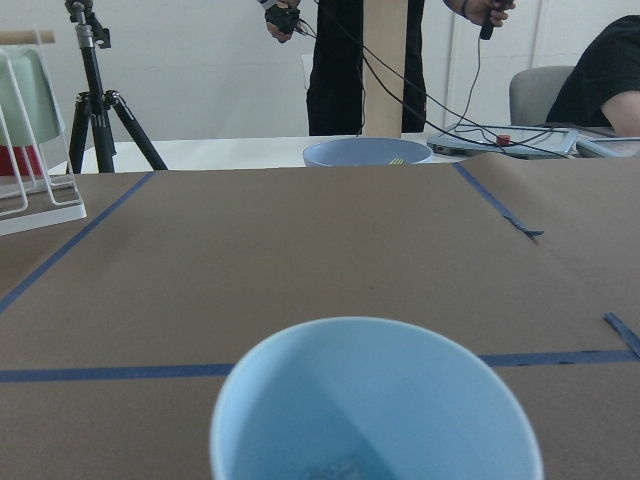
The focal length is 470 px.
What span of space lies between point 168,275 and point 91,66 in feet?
1.705

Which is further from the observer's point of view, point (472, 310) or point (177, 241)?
point (177, 241)

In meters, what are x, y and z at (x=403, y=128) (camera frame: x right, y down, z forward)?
(0.230, -0.317, 1.289)

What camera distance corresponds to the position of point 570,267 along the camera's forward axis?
0.350 m

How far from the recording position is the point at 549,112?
4.842ft

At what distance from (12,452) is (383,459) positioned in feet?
0.551

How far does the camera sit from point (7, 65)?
1.394ft

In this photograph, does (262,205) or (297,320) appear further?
(262,205)

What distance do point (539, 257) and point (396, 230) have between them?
4.71 inches

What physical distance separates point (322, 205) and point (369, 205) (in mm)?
49

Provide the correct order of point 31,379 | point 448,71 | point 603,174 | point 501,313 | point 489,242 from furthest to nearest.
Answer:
1. point 448,71
2. point 603,174
3. point 489,242
4. point 501,313
5. point 31,379

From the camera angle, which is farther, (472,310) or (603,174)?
(603,174)

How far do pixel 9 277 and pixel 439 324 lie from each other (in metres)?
0.326

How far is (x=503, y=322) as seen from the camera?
0.290 m

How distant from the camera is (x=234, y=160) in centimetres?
105.3

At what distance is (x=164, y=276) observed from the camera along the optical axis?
35.6 cm

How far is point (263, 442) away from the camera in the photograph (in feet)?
0.568

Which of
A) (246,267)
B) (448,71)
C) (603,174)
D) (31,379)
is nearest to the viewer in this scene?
(31,379)

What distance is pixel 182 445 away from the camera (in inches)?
8.35

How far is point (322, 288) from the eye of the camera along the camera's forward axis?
0.334 m

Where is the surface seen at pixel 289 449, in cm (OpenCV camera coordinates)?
(-1.2, 8.1, 18.2)

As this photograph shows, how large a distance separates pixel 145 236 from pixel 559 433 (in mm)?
357

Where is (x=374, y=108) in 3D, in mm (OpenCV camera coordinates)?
(133, -332, 1151)
